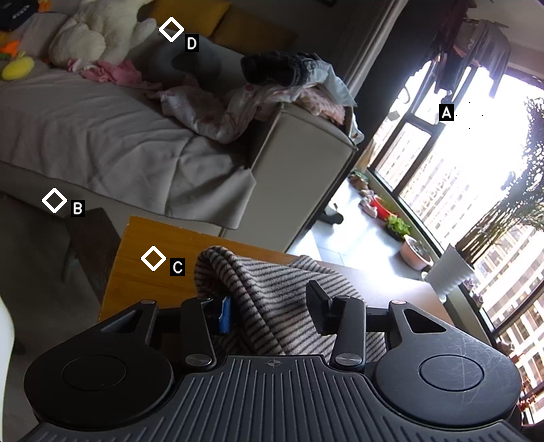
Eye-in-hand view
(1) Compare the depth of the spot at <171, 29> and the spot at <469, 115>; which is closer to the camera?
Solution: the spot at <171, 29>
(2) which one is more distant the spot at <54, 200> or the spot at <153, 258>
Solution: the spot at <54, 200>
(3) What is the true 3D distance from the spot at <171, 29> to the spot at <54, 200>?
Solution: 0.939 meters
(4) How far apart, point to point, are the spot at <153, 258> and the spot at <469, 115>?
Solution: 3.120 meters
